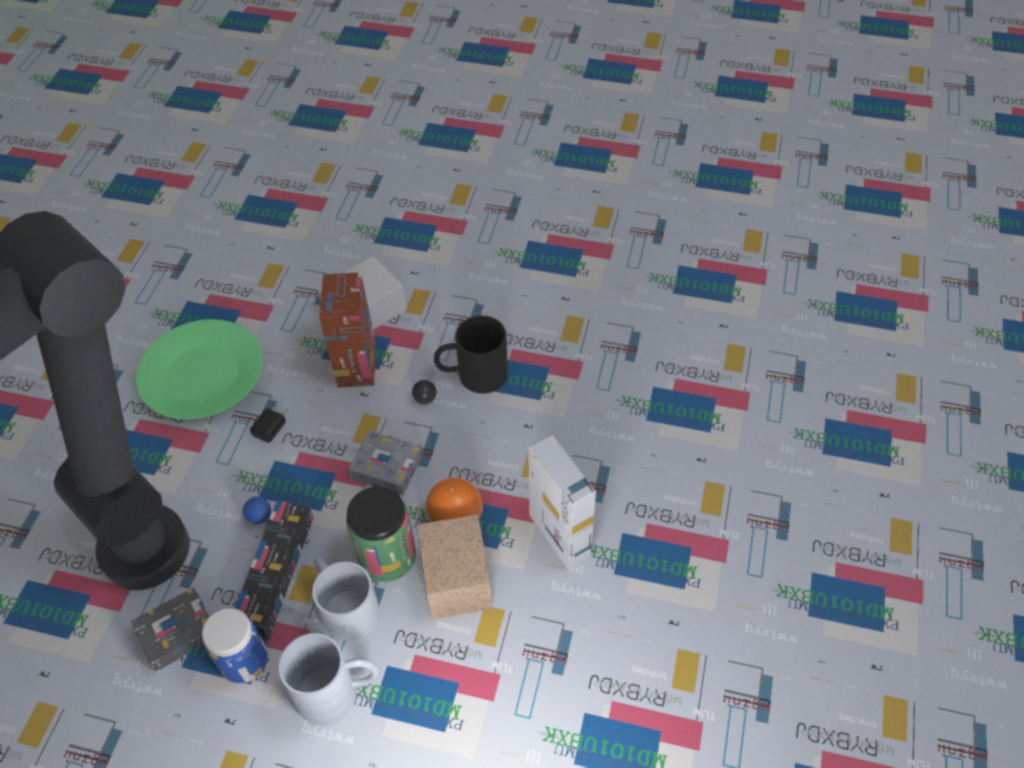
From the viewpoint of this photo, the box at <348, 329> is 5.0 feet away.
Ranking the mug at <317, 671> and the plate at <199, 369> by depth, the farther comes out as the plate.
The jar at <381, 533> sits 4.4 feet from the camera.
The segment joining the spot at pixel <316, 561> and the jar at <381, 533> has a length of 0.4 feet.
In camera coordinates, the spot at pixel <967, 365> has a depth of 5.4 feet.
